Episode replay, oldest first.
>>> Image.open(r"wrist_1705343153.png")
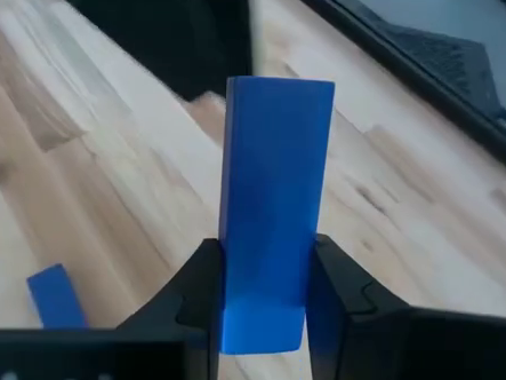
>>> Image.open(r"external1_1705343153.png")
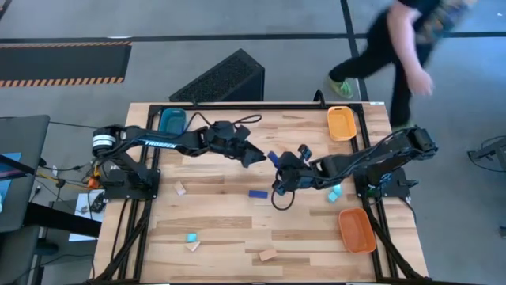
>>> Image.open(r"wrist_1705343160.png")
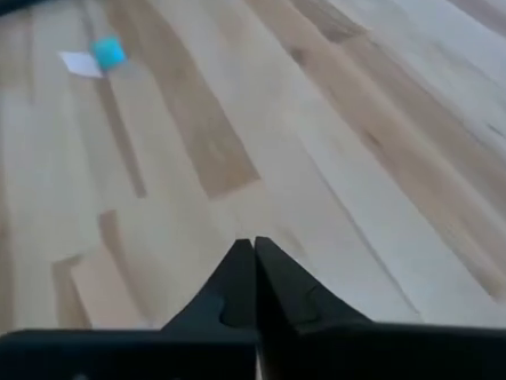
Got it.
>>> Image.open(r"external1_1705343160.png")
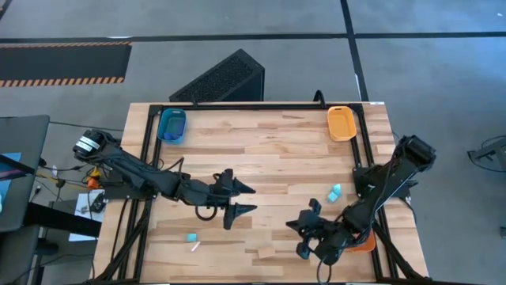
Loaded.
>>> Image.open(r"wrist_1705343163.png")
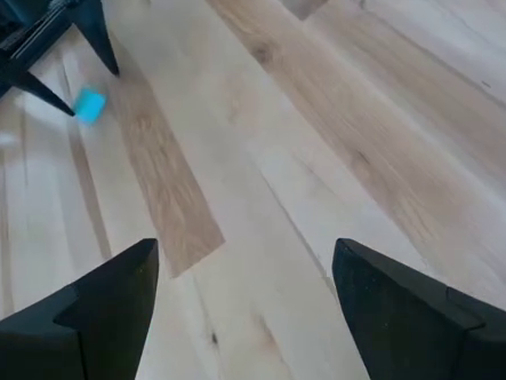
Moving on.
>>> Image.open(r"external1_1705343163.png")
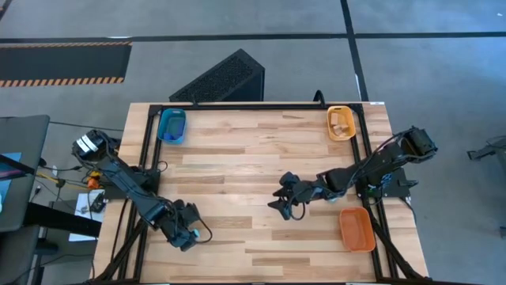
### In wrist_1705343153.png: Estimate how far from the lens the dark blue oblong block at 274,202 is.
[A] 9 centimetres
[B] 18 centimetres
A

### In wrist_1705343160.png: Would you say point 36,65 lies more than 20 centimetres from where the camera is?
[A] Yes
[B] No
A

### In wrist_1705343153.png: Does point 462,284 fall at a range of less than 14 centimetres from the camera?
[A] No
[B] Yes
A

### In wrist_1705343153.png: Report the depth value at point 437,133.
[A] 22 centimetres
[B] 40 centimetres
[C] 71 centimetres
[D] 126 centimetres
B

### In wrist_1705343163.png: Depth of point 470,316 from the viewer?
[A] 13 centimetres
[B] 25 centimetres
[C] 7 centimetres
C

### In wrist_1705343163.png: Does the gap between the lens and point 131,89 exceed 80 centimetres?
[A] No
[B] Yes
A

